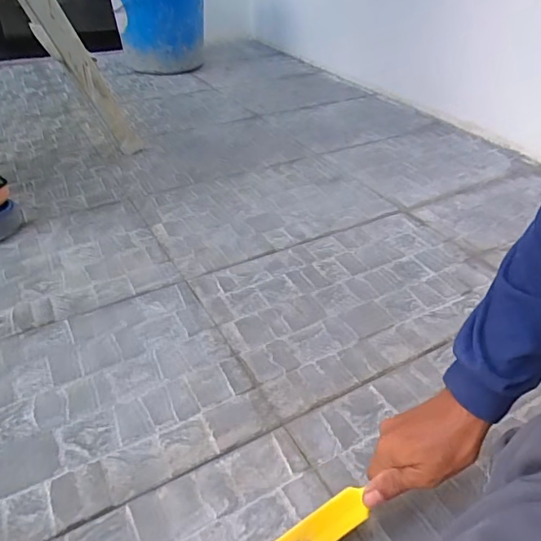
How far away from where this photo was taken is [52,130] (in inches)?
49.11

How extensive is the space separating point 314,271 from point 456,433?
39.9 centimetres

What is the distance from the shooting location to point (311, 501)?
0.476 m

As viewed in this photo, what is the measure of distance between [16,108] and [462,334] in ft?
4.564

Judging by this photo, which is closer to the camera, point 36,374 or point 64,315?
point 36,374

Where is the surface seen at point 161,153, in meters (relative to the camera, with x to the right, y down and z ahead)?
(-0.253, -0.273, 1.133)

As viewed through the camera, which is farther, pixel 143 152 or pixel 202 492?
pixel 143 152

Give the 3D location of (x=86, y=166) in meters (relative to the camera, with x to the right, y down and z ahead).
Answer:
(-0.409, -0.233, 1.082)

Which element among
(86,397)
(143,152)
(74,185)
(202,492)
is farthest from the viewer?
(143,152)

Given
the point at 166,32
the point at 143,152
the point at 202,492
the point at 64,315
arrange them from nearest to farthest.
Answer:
the point at 202,492, the point at 64,315, the point at 143,152, the point at 166,32

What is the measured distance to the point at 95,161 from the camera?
1097mm

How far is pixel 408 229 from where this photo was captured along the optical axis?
879 millimetres

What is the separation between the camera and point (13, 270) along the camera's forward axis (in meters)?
0.766

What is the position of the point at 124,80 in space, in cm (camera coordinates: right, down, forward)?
(-48.1, -62.9, 159.8)

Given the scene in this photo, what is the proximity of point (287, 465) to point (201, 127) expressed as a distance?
96.7 centimetres

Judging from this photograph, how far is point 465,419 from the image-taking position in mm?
406

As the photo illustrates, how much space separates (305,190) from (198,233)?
264 mm

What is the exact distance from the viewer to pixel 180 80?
63.85 inches

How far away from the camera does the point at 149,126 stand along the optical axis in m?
1.286

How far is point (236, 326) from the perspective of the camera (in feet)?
2.206

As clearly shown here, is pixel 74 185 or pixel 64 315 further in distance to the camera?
pixel 74 185

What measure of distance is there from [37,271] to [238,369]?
0.382m

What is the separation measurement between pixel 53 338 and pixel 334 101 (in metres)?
1.134
